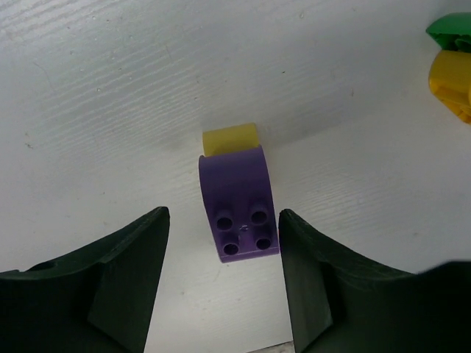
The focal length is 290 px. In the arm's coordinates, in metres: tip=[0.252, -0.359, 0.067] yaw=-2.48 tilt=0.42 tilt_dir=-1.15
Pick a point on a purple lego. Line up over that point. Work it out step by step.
Purple lego: pixel (234, 179)
Spot straight below the gripper: (221, 213)
Error right in the image ≈ 0.006 m
Error up in the image ≈ 0.024 m
Image right, in the arm's axes = (cos(yaw), sin(yaw)) = (cos(-2.48), sin(-2.48)) = (-0.789, -0.614)
Image up, in the arm's axes = (-sin(yaw), cos(yaw)) = (0.614, -0.789)
Move = error right × image right + error up × image up = 0.006 × (-0.789, -0.614) + 0.024 × (0.614, -0.789) = (0.010, -0.023) m
New position = tip + move = (0.252, -0.359) + (0.010, -0.023) = (0.262, -0.382) m
Length of the move = √(0.010² + (-0.023)²) = 0.025 m
Lined up before the move (within 0.02 m)? 0.025 ≥ 0.02, so no
